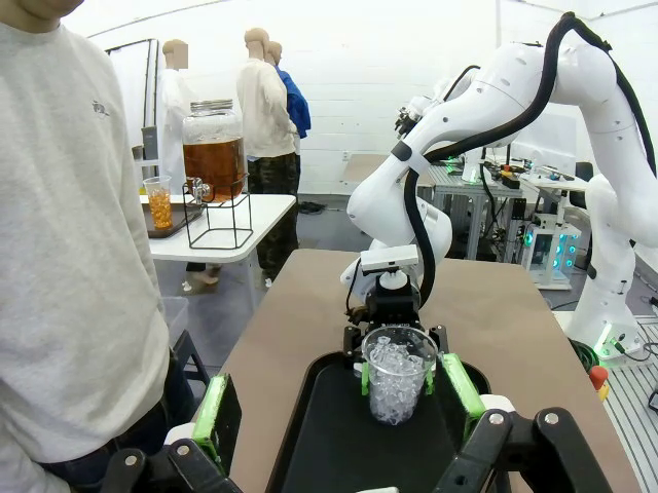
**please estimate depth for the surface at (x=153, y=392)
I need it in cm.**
Approximately 43.9 cm

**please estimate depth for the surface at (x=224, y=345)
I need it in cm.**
Approximately 190.6 cm

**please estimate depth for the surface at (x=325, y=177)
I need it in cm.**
Approximately 419.4 cm

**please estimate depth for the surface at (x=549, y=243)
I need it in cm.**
Approximately 243.0 cm

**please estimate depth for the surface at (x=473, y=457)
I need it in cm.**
Approximately 7.5 cm

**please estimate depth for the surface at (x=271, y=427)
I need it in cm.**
Approximately 43.9 cm

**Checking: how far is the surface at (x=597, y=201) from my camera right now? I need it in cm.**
Approximately 67.0 cm

